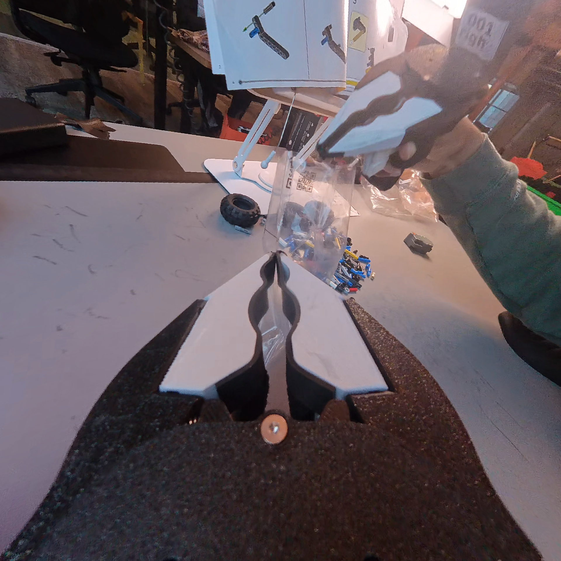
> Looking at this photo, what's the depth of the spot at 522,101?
The camera is 393.5 centimeters from the spot at 522,101.
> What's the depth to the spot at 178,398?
About 6.2 centimeters from the camera.
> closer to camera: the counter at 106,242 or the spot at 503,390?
The counter at 106,242 sits closer.
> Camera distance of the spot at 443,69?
About 20.7 centimeters from the camera.
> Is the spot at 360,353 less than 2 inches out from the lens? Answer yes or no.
No
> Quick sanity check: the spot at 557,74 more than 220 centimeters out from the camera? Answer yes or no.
Yes
